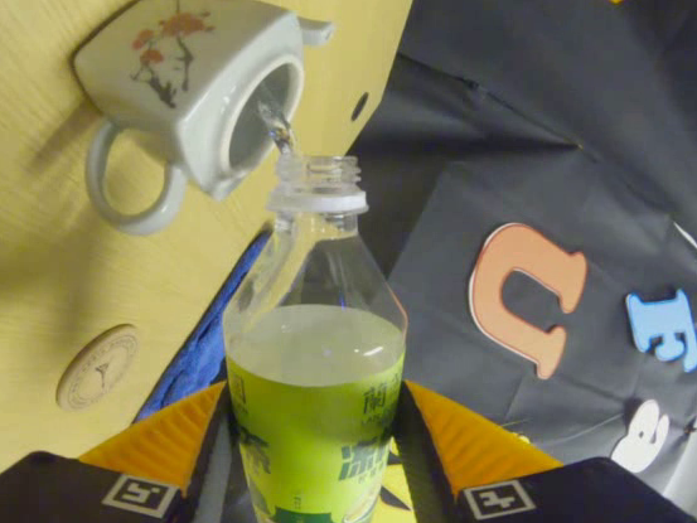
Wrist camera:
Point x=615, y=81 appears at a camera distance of 769 mm.
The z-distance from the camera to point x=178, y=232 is 261 mm.
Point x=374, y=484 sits 132 mm from the camera.
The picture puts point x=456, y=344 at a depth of 746 mm.
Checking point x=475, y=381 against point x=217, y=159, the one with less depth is point x=217, y=159.
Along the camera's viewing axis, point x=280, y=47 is 102 mm out.
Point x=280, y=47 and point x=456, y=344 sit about 730 mm from each other.
